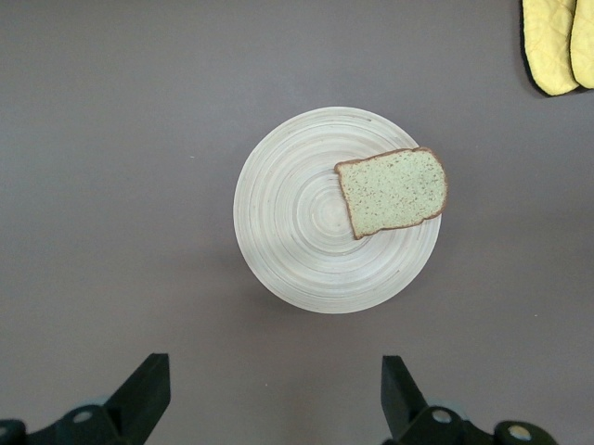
1. If you stood in front of the camera facing into its lens, which hand would be on the side of the dark brown crust: left or right?
left
2. Quick one, camera's view: which side of the dark brown crust is farther from the gripper, right or left?
right
